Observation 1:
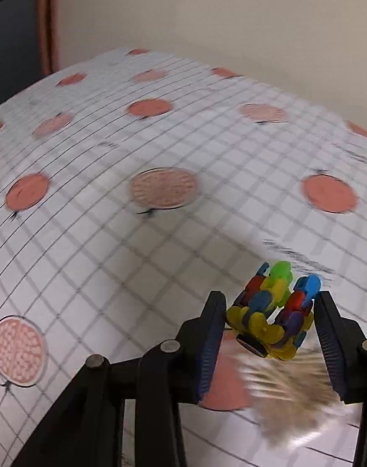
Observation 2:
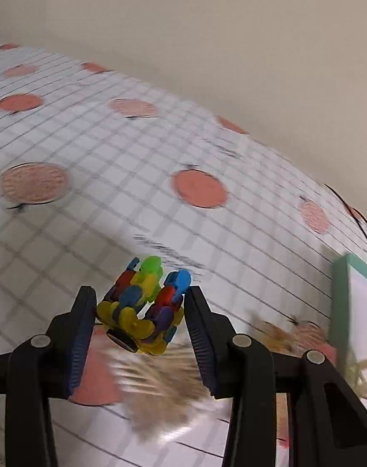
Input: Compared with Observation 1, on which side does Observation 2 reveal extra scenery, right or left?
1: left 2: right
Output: 2
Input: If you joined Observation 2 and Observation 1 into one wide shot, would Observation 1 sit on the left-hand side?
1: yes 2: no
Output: 1
